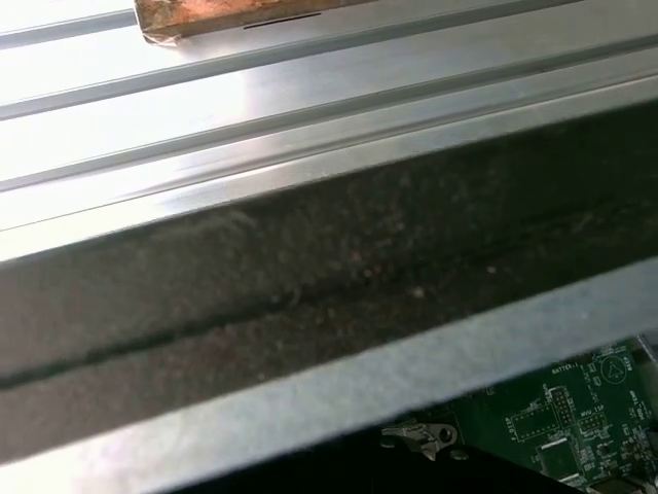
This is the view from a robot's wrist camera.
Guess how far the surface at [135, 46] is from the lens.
215 millimetres or so.

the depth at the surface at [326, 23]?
The surface at [326, 23] sits about 225 millimetres away.

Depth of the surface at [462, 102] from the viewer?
Maybe 224 millimetres.

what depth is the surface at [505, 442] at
It's roughly 174 millimetres from the lens.

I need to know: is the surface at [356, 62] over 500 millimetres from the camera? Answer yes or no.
no

